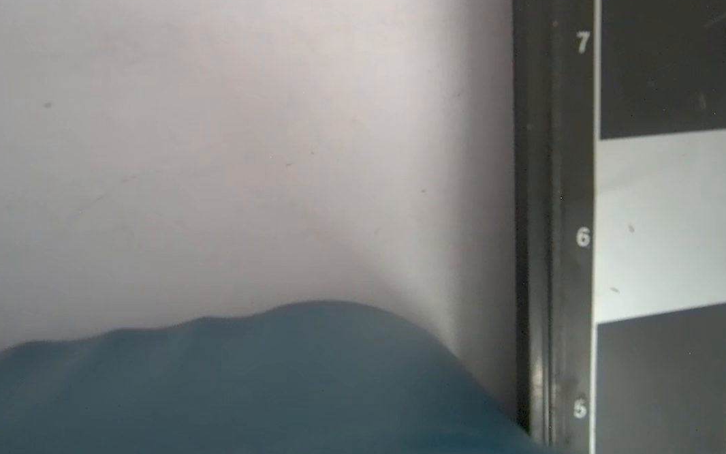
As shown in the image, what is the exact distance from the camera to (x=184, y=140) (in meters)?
0.094

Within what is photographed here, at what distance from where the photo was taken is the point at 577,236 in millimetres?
92

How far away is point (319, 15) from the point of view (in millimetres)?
92

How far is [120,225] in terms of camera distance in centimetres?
9.6

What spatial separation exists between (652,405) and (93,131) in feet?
0.427

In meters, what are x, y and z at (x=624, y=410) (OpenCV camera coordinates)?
(0.057, 0.037, 0.104)

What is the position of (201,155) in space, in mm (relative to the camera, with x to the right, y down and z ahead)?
(-34, -14, 95)

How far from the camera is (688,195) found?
9.5cm

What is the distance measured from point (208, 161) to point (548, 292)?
0.242 feet

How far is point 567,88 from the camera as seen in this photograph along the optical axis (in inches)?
3.33

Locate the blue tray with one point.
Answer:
(144,410)

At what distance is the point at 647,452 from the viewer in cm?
10.8

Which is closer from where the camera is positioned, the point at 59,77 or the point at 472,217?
the point at 59,77

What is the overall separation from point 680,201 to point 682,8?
0.036 metres

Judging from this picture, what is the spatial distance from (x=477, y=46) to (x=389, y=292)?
56 mm

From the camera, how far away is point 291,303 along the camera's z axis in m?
0.105

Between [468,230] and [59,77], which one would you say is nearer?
[59,77]
